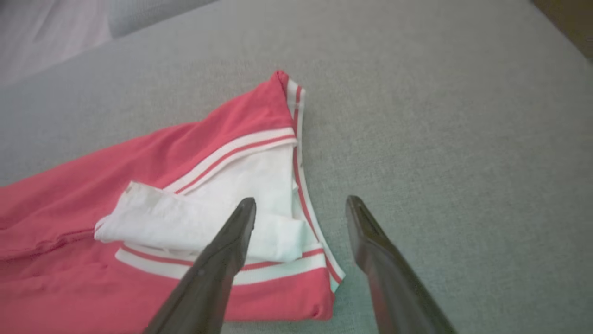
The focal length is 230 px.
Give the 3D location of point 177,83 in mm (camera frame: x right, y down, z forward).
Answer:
(-127, -109, 240)

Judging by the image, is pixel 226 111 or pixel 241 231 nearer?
pixel 241 231

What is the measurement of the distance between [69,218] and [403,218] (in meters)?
0.28

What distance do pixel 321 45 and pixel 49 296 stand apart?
1.098 ft

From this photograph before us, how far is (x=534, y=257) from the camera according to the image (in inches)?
5.89

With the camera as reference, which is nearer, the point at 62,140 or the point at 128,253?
the point at 128,253

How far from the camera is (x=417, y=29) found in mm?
227

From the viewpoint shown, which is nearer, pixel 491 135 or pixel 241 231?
pixel 241 231

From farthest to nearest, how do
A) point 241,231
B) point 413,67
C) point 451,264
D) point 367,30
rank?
point 367,30
point 413,67
point 451,264
point 241,231

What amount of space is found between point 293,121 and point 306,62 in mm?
80

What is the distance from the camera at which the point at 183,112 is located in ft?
0.73

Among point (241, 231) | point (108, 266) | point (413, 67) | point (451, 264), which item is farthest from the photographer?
point (413, 67)

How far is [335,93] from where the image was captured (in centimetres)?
20.8

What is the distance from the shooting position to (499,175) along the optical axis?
167 millimetres

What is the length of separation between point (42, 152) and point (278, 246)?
0.955ft

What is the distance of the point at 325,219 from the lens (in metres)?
0.17

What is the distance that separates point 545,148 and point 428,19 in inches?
6.57

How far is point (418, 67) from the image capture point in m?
0.21

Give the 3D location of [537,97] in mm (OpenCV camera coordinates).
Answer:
(206, -76, 185)

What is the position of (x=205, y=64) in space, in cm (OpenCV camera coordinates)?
(-10.0, -13.2, 24.6)

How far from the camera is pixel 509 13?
22.7 centimetres

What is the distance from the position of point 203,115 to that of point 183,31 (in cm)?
15.7

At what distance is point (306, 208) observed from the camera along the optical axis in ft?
0.57
